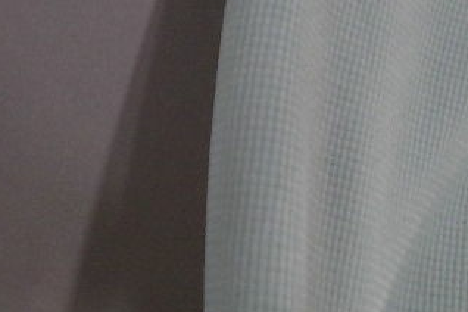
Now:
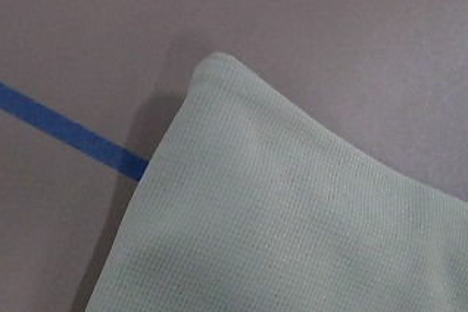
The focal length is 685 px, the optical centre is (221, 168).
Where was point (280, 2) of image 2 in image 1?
out of view
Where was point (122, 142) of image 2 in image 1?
out of view
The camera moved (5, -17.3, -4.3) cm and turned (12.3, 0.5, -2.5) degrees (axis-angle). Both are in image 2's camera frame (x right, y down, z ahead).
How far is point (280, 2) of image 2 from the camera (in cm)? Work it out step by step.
Match in image 1: out of view, so can't triangulate
Depth ≈ 32.9 cm
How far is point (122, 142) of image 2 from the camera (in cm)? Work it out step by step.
Match in image 1: out of view, so can't triangulate
Depth ≈ 29.0 cm
